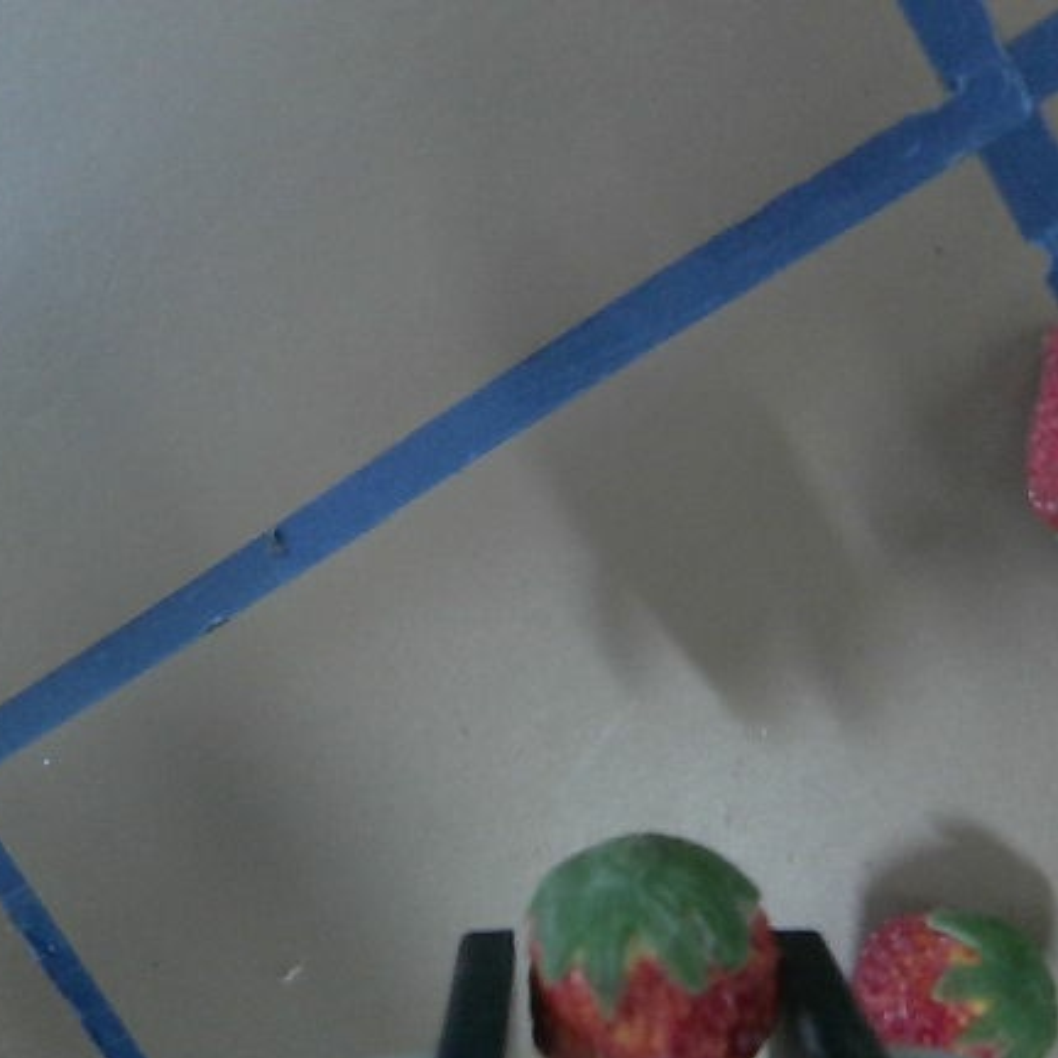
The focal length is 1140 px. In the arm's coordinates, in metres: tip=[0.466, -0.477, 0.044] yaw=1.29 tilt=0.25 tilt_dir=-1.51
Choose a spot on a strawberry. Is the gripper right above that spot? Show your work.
Strawberry: pixel (650, 980)
Going straight down, the gripper lands at: (641, 1001)
Gap right in the picture ≈ 0.005 m
Gap up in the picture ≈ 0.016 m
Picture right, in the arm's axes = (cos(yaw), sin(yaw)) = (cos(1.29), sin(1.29)) = (0.277, 0.961)
Picture up, in the arm's axes = (-sin(yaw), cos(yaw)) = (-0.961, 0.277)
Move = gap right × picture right + gap up × picture up = 0.005 × (0.277, 0.961) + 0.016 × (-0.961, 0.277) = (-0.014, 0.009) m
Target = tip + move = (0.466, -0.477) + (-0.014, 0.009) = (0.452, -0.468) m
Distance to move = √((-0.014)² + 0.009²) = 0.017 m
Lined up (within 0.02 m)? 0.017 < 0.02, so yes
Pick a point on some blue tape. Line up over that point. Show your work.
Blue tape: pixel (576, 371)
Going straight down, the gripper lands at: (641, 1001)
Gap right in the picture ≈ -0.017 m
Gap up in the picture ≈ 0.088 m
Picture right, in the arm's axes = (cos(yaw), sin(yaw)) = (cos(1.29), sin(1.29)) = (0.277, 0.961)
Picture up, in the arm's axes = (-sin(yaw), cos(yaw)) = (-0.961, 0.277)
Move = gap right × picture right + gap up × picture up = -0.017 × (0.277, 0.961) + 0.088 × (-0.961, 0.277) = (-0.089, 0.008) m
Target = tip + move = (0.466, -0.477) + (-0.089, 0.008) = (0.377, -0.469) m
Distance to move = √((-0.089)² + 0.008²) = 0.089 m
Already lined up (within 0.02 m)? 0.089 ≥ 0.02, so no
